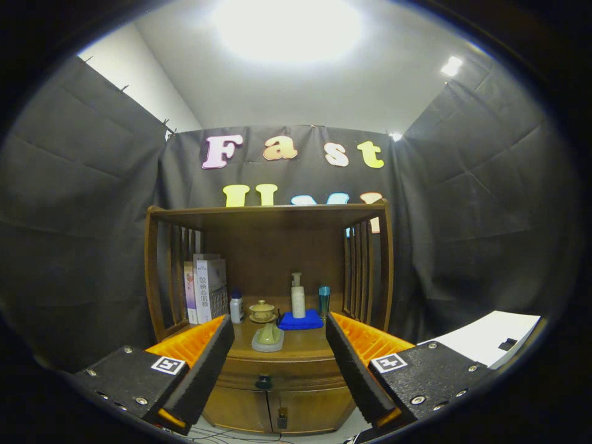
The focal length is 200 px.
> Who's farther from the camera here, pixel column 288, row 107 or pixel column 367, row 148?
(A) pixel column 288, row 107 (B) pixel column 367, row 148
(A) pixel column 288, row 107
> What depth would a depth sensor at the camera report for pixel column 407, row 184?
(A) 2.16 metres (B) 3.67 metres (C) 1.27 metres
(C) 1.27 metres
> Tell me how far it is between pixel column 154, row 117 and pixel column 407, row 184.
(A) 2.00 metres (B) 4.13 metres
(A) 2.00 metres
